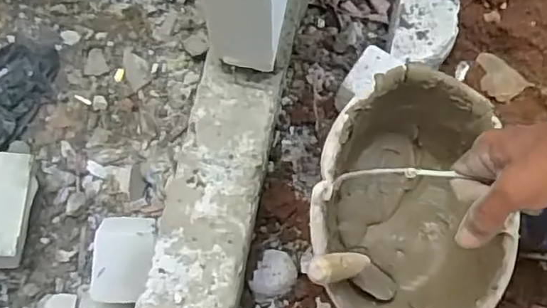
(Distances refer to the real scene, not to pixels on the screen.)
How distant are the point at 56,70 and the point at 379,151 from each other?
2.687 feet

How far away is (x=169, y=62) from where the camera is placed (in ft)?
4.363

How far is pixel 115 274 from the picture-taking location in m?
0.927

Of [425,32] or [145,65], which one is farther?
[145,65]

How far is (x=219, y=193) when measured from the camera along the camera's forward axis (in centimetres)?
85.0

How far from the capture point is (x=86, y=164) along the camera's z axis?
1.196 meters

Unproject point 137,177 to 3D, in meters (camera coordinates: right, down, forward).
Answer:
(-0.285, 0.049, 1.187)

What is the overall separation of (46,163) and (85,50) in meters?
0.296

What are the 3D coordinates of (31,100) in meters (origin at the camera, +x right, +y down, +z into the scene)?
(-0.528, -0.116, 1.251)

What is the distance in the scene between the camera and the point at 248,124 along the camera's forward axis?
900 millimetres

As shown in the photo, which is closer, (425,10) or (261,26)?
(261,26)

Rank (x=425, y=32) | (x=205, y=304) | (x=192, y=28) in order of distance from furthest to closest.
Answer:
(x=192, y=28)
(x=425, y=32)
(x=205, y=304)

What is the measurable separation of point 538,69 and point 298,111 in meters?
0.524

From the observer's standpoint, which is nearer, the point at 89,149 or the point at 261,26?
the point at 261,26

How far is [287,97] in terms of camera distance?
107.1 centimetres

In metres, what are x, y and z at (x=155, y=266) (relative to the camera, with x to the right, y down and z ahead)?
(-0.168, 0.161, 0.805)

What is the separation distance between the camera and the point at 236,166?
0.872m

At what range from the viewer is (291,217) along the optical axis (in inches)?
38.97

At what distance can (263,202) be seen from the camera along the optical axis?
0.984 metres

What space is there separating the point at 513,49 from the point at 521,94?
0.120m

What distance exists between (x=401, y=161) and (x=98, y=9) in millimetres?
909

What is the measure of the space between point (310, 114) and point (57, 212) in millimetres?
547

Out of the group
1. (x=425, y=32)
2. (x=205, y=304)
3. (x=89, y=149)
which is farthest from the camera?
(x=89, y=149)
